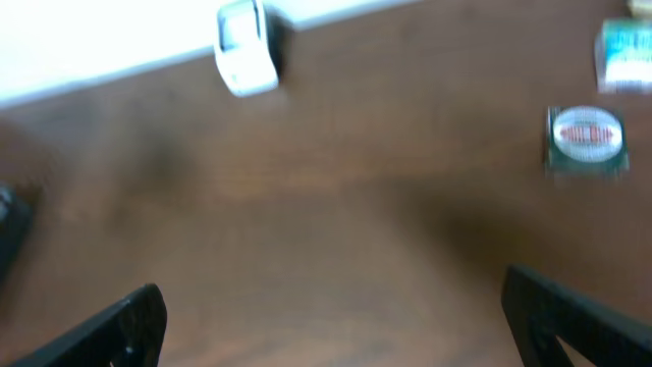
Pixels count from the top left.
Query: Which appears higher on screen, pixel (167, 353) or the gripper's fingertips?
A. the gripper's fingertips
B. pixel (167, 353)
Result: A
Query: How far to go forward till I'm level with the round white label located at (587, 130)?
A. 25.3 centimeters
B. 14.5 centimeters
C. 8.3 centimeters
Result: A
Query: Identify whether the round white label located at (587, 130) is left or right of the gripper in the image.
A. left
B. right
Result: B
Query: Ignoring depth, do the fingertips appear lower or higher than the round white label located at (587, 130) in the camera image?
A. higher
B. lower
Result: B
